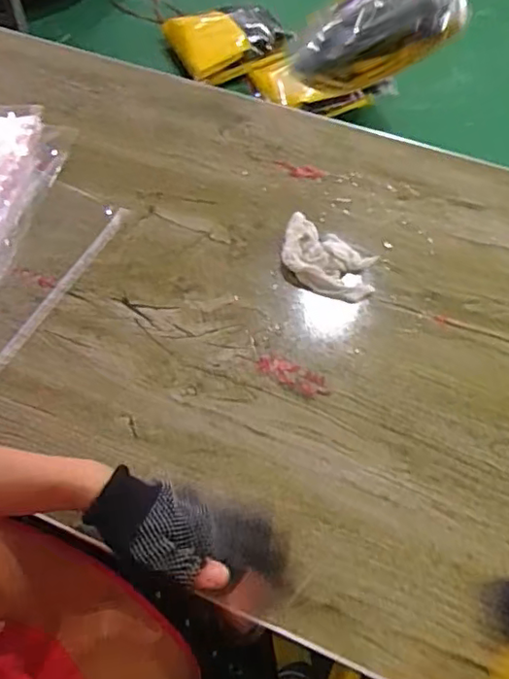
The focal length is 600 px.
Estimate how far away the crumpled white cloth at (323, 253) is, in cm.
64.5
